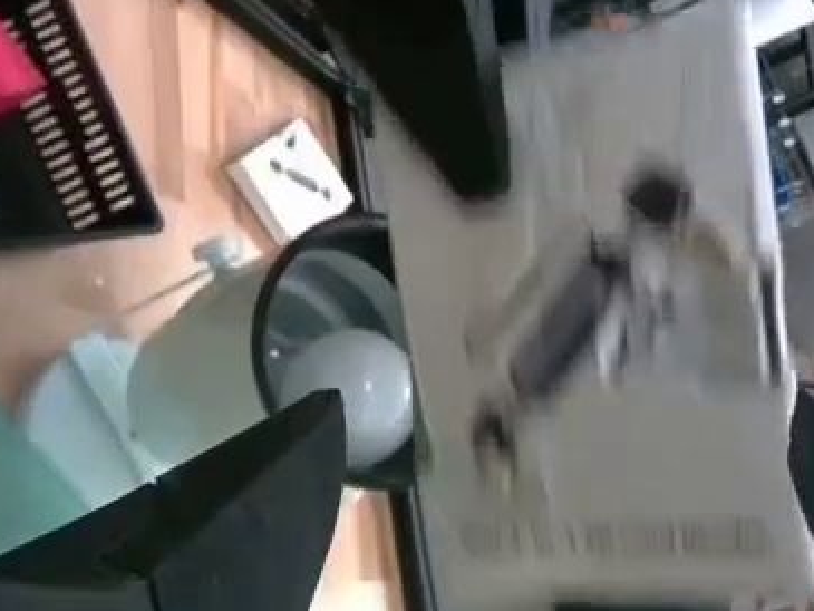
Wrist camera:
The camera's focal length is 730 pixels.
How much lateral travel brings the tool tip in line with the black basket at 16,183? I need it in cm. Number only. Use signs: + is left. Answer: +26.3
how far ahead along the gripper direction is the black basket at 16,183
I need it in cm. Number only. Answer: 26.8
